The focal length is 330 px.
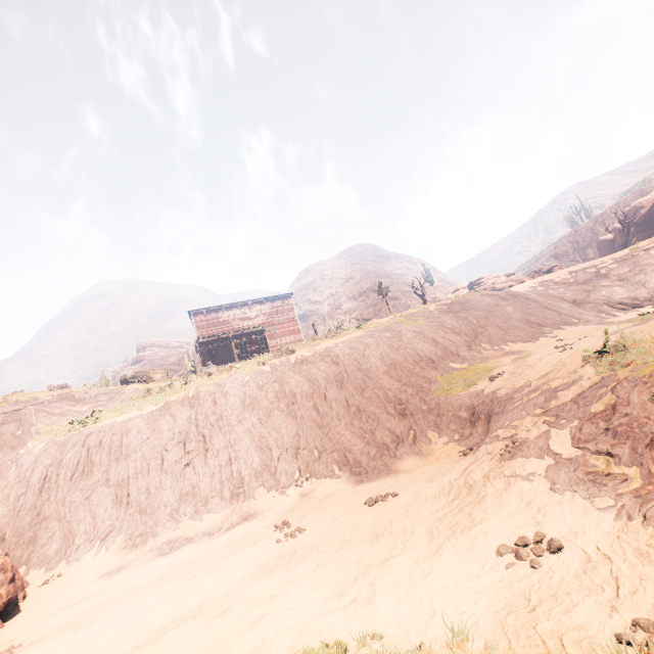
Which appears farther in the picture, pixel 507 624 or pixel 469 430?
pixel 469 430

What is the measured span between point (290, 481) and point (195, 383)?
787cm

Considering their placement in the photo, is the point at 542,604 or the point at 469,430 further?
the point at 469,430

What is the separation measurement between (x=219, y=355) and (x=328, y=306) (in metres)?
29.8

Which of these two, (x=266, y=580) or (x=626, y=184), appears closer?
(x=266, y=580)

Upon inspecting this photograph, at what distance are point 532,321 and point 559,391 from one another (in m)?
12.5

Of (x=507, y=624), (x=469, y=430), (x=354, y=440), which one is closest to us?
(x=507, y=624)

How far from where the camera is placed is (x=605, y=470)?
4.62 m

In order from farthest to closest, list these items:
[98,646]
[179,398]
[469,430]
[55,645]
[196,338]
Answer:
[196,338] → [179,398] → [469,430] → [55,645] → [98,646]

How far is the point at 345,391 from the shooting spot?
46.6 ft

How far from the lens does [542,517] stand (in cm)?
465

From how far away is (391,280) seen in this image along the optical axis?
63031 mm

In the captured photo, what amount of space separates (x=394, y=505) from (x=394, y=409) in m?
6.34

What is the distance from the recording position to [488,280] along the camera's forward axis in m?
34.3

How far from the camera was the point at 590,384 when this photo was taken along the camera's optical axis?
614 cm

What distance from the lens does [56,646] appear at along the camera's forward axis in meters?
5.64

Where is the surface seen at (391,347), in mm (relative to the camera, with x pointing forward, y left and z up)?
(16531, -3280, -1059)

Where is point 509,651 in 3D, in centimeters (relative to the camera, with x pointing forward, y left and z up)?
(294, -164, -291)

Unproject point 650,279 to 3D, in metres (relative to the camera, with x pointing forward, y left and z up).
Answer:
(22.08, -21.84, 3.21)

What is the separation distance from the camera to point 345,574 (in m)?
5.05

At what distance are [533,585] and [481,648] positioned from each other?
1020 mm

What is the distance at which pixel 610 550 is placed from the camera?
12.0ft

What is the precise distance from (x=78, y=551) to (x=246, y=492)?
5386mm
